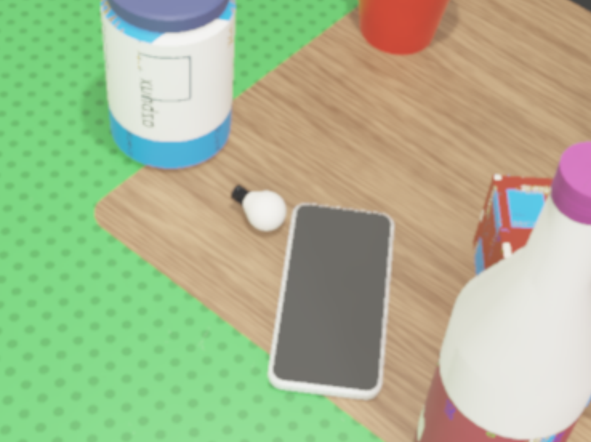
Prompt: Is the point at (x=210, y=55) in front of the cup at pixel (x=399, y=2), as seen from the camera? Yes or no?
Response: Yes.

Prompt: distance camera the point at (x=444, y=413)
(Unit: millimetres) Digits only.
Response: 556

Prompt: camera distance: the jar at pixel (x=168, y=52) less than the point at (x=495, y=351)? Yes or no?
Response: No.

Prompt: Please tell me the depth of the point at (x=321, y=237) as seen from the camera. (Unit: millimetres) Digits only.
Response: 779

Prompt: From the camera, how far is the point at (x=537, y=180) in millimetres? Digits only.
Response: 737

